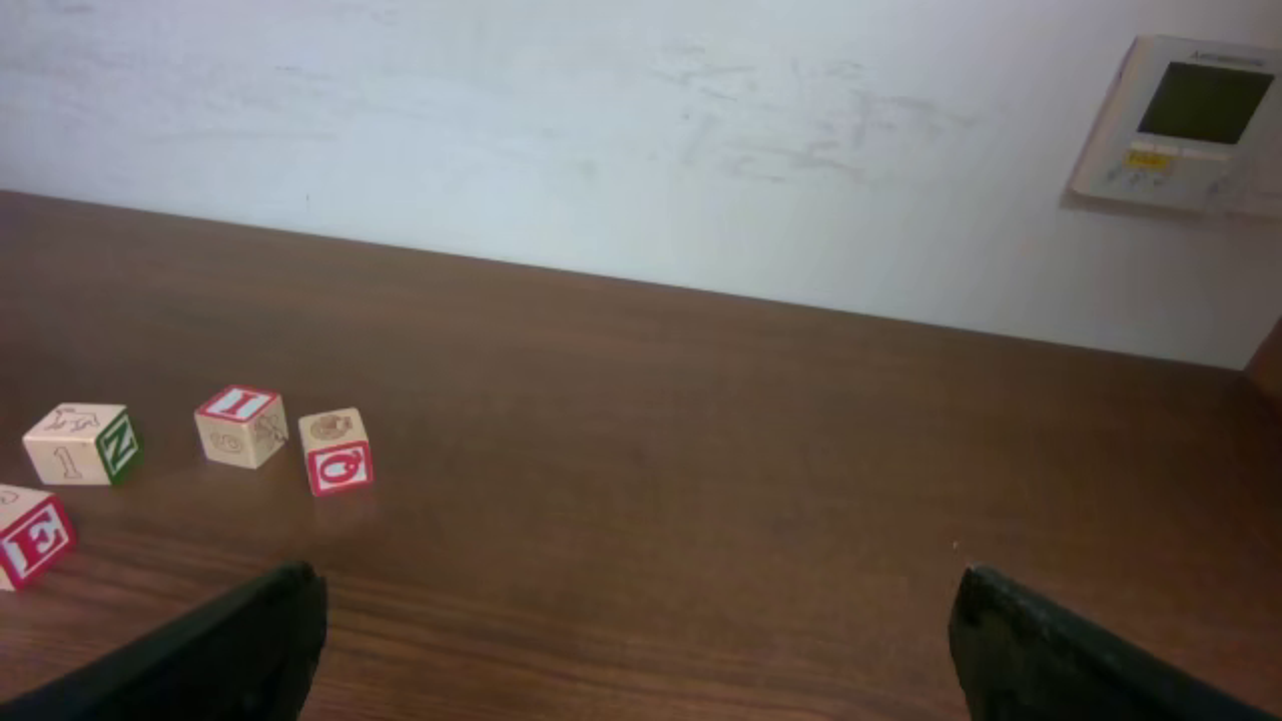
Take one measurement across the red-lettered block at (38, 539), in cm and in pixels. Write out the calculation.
True span ≈ 3.6 cm
Endpoints: (38, 491), (38, 575)
Apparent span = 575 − 491 = 84 px
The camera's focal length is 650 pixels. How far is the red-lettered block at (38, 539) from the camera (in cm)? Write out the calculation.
Distance from the camera = focal length × true span ÷ apparent span = 650 × 3.6 ÷ 84 = 27.9 cm
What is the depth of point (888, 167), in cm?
56.3
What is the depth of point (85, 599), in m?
0.270
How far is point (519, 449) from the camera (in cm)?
38.8
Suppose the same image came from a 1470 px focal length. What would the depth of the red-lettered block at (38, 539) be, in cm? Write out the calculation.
Distance from the camera = focal length × true span ÷ apparent span = 1470 × 3.6 ÷ 84 = 63.0 cm
